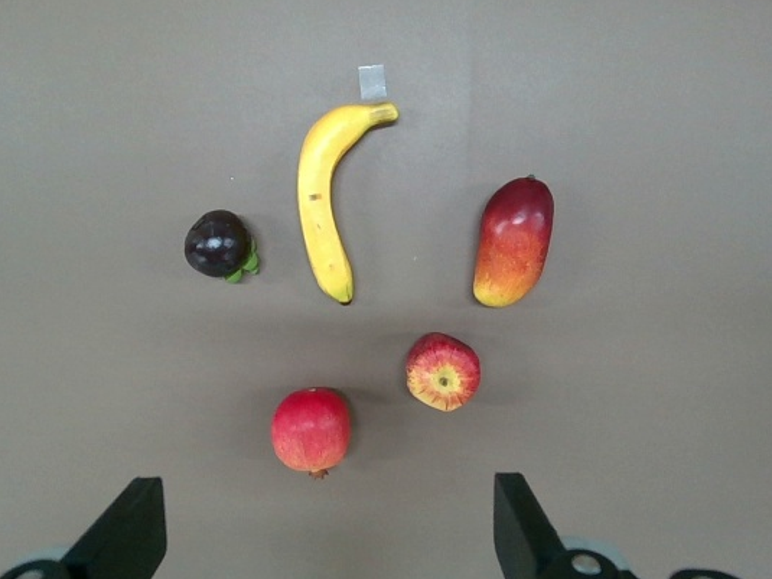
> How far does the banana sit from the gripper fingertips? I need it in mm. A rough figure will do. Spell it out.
three hundred eighty-nine millimetres
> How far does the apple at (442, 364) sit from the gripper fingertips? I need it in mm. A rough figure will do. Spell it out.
three hundred fifty-four millimetres
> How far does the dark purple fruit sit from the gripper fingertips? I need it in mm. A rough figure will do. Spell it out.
three hundred seventy-two millimetres
